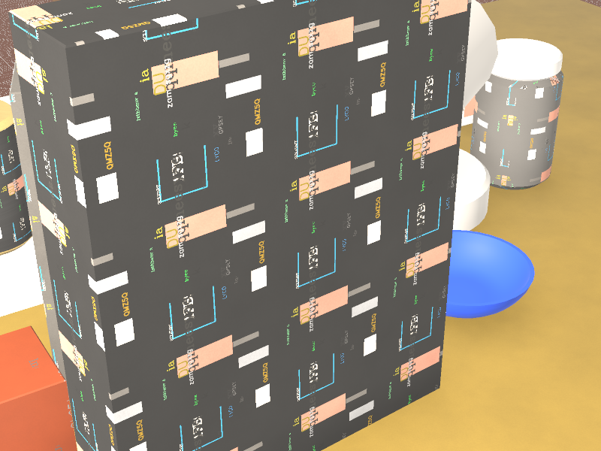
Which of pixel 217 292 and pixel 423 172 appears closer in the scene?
pixel 217 292

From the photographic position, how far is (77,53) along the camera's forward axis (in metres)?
0.395

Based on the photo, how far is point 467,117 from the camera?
1.003m

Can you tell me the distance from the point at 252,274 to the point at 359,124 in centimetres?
9.4

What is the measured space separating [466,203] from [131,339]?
399 millimetres

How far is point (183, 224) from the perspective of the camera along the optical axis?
46.3 centimetres

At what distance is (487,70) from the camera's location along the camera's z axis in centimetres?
80.8

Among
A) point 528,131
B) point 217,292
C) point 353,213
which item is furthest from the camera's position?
point 528,131

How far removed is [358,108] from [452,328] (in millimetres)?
256

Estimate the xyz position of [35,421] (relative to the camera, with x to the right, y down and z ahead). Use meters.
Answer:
(-0.152, 0.113, 0.570)

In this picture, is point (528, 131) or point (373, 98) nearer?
point (373, 98)

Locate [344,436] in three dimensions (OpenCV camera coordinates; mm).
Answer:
(27, 129, 606)

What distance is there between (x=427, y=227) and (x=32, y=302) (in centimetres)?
32.2

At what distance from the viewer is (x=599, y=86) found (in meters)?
1.094

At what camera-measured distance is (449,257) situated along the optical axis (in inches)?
23.49

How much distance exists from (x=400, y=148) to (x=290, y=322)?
4.35 inches

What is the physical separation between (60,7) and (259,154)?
0.112 meters

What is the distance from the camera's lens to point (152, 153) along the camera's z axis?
17.15 inches

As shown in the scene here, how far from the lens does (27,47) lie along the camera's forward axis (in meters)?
0.425

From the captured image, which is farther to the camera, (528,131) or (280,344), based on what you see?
(528,131)

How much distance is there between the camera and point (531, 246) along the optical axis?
0.801 metres

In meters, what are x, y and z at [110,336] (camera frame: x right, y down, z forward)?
(-0.089, 0.052, 0.463)

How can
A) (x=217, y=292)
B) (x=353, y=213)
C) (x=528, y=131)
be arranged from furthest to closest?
1. (x=528, y=131)
2. (x=353, y=213)
3. (x=217, y=292)
